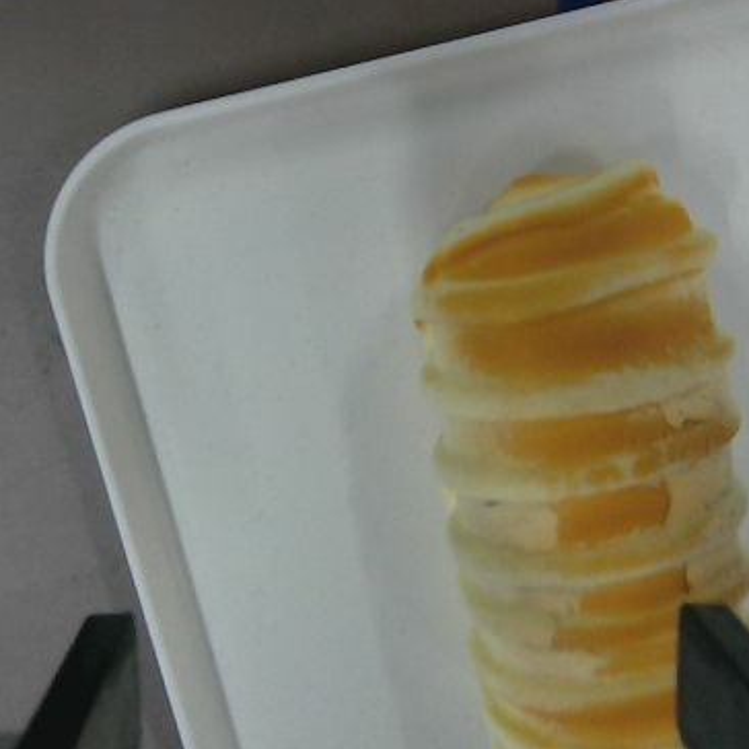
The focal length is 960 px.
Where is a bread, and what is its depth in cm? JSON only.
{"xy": [593, 474], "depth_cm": 19.2}
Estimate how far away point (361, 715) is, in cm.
24.8
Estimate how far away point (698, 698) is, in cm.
13.2
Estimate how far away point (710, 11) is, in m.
0.21
